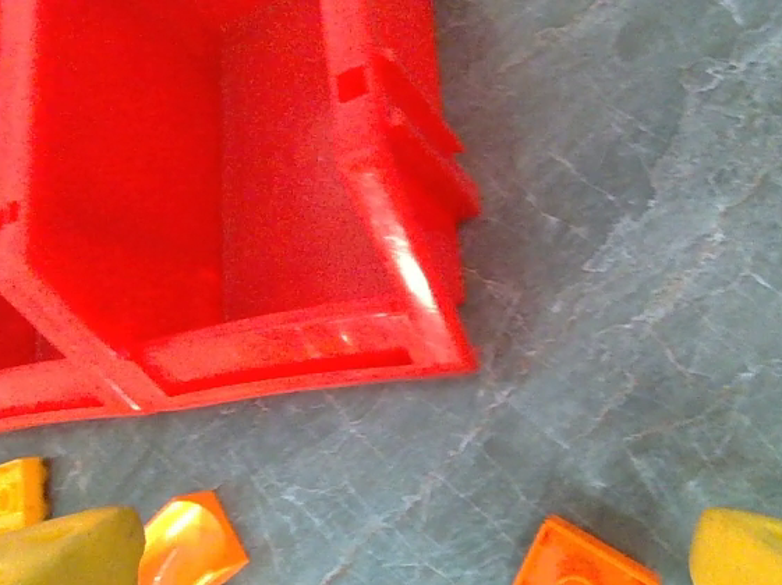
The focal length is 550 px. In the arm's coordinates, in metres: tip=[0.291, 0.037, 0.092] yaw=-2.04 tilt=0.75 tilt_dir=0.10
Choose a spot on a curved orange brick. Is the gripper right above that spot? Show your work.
Curved orange brick: at (193, 546)
Where the gripper would land: (535, 483)
Offset right in the image ≈ -0.124 m
Offset up in the image ≈ -0.027 m
Image right, in the arm's axes = (cos(yaw), sin(yaw)) = (cos(-2.04), sin(-2.04)) = (-0.452, -0.892)
Image up, in the arm's axes = (-sin(yaw), cos(yaw)) = (0.892, -0.452)
Move = offset right * image right + offset up * image up = -0.124 * (-0.452, -0.892) + (-0.027) * (0.892, -0.452) = (0.032, 0.123) m
New position = tip + move = (0.291, 0.037) + (0.032, 0.123) = (0.323, 0.160) m
Distance to move = sqrt(0.032^2 + 0.123^2) = 0.127 m
Lined up (within 0.02 m)? 0.127 >= 0.02, so no
